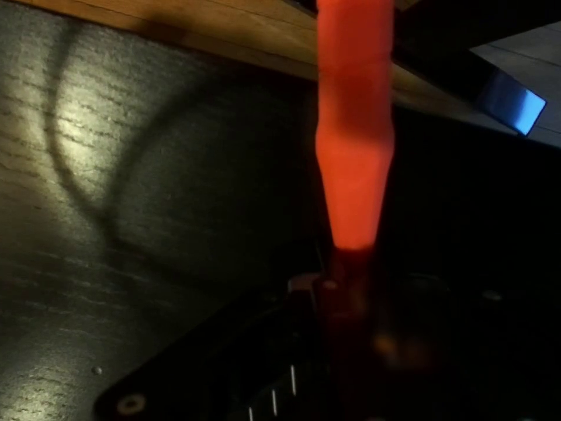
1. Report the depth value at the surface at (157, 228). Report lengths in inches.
About 6.6 in
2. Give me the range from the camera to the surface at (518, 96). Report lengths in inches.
About 31.8 in
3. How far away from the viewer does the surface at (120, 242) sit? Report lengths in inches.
About 6.6 in
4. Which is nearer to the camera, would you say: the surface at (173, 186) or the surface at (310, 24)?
The surface at (173, 186)
